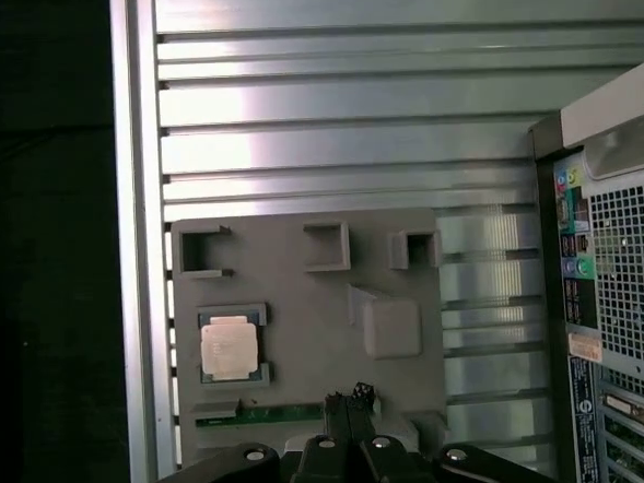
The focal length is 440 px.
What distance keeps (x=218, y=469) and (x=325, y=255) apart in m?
0.26

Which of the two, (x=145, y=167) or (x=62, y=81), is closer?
(x=145, y=167)

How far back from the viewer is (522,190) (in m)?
0.37

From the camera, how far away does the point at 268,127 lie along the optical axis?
1.200ft

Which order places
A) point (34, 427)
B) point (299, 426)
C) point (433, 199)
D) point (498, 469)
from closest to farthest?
point (498, 469)
point (299, 426)
point (433, 199)
point (34, 427)

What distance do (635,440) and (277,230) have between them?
30.7 centimetres

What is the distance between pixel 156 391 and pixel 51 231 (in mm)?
1019

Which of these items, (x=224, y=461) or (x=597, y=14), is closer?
(x=224, y=461)

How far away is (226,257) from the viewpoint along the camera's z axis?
354mm

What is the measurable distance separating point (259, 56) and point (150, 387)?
29.3 cm

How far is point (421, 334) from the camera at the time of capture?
8.62 inches

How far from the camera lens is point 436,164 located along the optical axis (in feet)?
1.22

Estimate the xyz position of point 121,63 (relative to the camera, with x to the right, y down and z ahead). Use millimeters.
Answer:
(-168, -149, 360)

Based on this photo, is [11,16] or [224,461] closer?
[224,461]

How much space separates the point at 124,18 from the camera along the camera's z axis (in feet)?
1.19

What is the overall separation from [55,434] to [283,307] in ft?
3.72

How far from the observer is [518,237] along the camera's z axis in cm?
37.1

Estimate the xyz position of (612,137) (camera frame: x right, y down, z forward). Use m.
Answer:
(0.198, -0.071, 0.294)

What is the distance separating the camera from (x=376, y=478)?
10.1cm

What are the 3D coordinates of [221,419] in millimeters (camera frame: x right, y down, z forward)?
(-76, 135, 325)

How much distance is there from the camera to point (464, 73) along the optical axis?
37.4 cm

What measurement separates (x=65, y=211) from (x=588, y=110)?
1242 mm

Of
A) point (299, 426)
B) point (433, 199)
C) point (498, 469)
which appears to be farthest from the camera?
point (433, 199)
